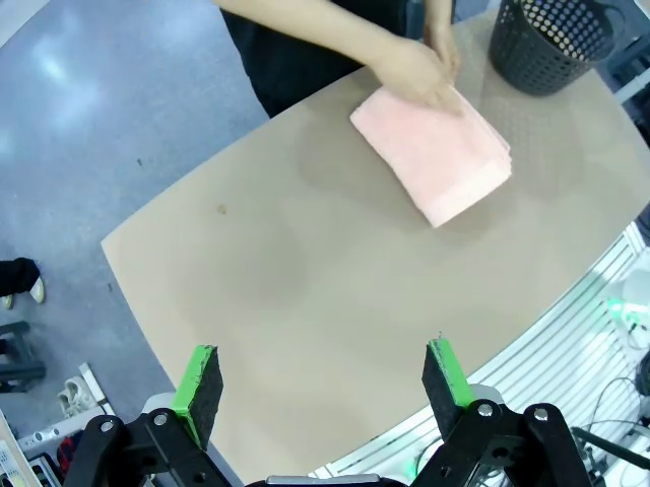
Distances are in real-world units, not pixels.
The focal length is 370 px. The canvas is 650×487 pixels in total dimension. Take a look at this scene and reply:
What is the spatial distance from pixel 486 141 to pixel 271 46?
42.9 centimetres

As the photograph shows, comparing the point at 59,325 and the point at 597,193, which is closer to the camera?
the point at 597,193

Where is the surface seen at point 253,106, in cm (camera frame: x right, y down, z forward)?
(-33.6, -68.2, 163.8)

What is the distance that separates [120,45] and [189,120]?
838mm

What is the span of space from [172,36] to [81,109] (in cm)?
67.2

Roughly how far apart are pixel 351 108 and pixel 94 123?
1708 mm

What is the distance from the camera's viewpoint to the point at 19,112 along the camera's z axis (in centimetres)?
172.9

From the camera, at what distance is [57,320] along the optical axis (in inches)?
61.21

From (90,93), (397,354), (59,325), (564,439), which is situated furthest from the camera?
(90,93)

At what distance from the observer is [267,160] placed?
67.2 centimetres

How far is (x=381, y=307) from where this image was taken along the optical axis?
2.067ft

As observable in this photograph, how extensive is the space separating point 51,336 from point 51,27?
2209 millimetres

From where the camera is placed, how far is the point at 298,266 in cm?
64.4

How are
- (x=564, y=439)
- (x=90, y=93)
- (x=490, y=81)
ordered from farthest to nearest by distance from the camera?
(x=90, y=93)
(x=490, y=81)
(x=564, y=439)

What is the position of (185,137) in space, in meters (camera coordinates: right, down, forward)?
(-0.668, -0.541, 1.636)

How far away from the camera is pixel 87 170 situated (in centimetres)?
164.4

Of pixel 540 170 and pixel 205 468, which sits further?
pixel 540 170

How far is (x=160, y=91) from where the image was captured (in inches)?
66.12

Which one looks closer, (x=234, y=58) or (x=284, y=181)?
(x=284, y=181)

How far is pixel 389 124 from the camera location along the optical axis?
61.3 cm

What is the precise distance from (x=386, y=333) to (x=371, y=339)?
0.029m

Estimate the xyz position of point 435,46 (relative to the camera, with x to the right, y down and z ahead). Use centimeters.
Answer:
(21.2, -38.9, 60.9)

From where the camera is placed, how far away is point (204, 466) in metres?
0.079
